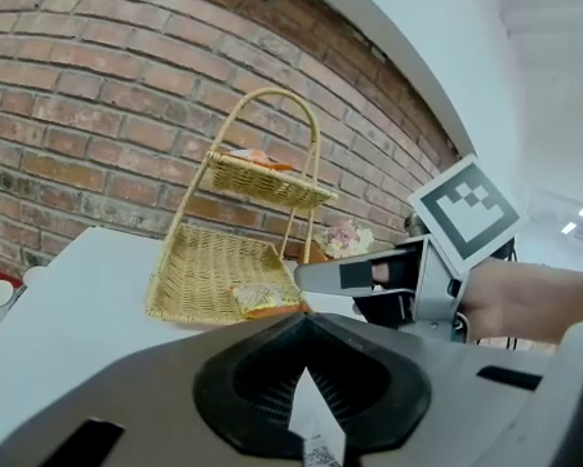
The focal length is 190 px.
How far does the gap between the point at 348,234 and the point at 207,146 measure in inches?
14.97

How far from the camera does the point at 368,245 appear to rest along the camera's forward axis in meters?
0.45

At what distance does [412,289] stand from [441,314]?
28 mm

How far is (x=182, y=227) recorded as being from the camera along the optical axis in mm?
377

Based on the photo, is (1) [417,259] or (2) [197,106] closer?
(1) [417,259]

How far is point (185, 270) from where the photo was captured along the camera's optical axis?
1.012 feet

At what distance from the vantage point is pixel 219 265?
0.37 m

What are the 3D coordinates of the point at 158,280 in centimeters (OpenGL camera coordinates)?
(-16.5, -6.0, -21.4)

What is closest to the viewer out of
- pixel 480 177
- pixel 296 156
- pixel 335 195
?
pixel 480 177

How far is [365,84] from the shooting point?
1.490 feet

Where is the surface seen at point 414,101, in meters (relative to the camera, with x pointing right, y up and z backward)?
(0.455, 0.486, -0.550)

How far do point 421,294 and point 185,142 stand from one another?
0.45 meters

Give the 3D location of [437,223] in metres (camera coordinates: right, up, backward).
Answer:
(0.096, 0.005, -0.109)

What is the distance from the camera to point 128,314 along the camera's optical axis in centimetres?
20.5

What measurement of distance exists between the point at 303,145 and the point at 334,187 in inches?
6.21

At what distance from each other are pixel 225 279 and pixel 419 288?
0.31m

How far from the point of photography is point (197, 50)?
28.1 cm

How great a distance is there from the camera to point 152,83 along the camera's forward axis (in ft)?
0.90

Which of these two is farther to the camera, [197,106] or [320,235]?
[320,235]

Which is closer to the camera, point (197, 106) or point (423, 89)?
point (197, 106)

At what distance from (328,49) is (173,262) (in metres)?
0.60

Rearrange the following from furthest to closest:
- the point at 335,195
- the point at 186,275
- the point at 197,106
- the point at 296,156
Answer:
1. the point at 296,156
2. the point at 197,106
3. the point at 186,275
4. the point at 335,195

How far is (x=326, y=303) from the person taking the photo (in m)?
0.41
